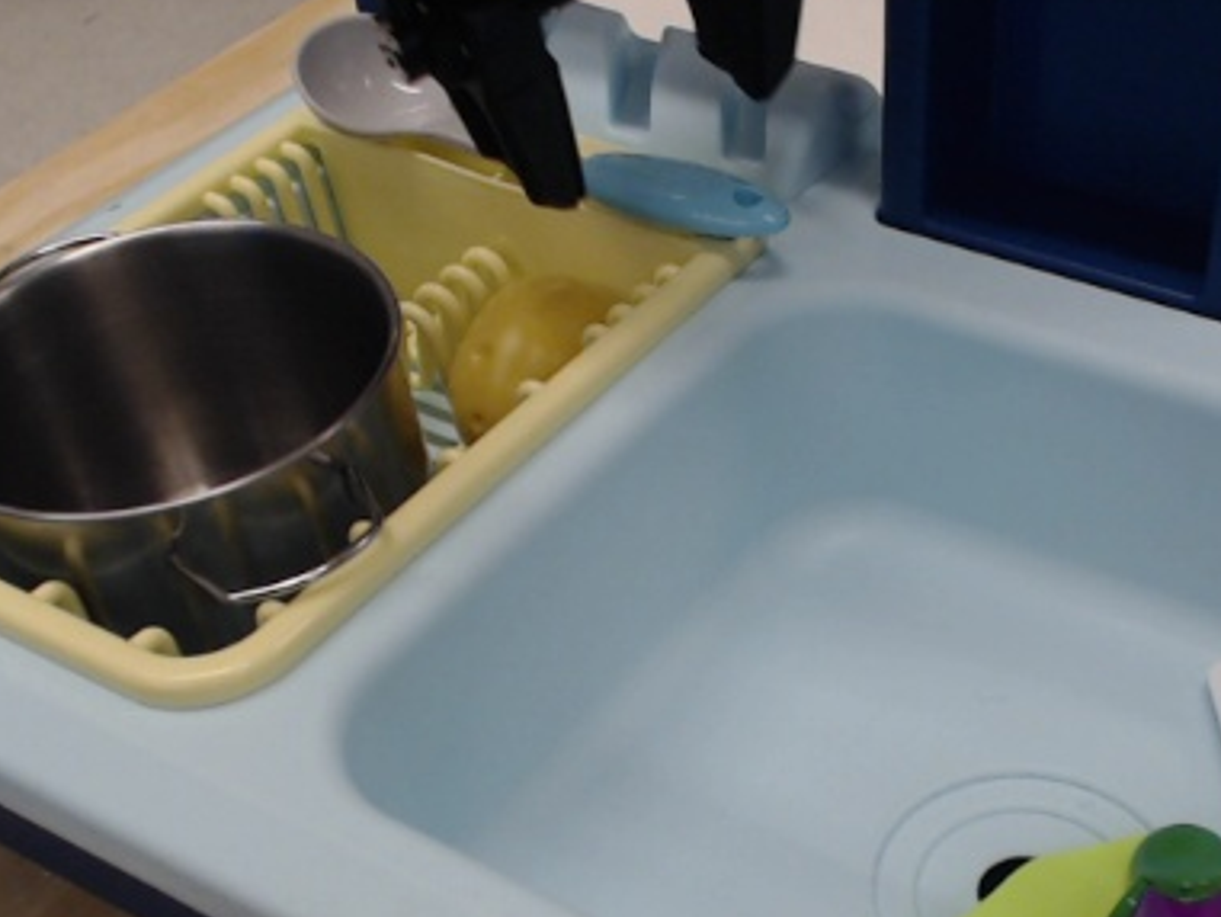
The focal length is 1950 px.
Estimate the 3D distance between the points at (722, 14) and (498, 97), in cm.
6.7
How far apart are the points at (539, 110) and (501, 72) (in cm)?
1.4
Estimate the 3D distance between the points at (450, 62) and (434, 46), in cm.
0.6
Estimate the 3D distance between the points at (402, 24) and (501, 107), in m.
0.024
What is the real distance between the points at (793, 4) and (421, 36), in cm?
8.3
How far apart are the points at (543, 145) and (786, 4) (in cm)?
6.1
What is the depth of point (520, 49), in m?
0.362
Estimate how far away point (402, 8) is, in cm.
35.3
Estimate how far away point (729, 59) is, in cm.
41.8
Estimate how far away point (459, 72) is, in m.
0.366
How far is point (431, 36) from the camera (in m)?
0.359
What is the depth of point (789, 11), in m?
0.401
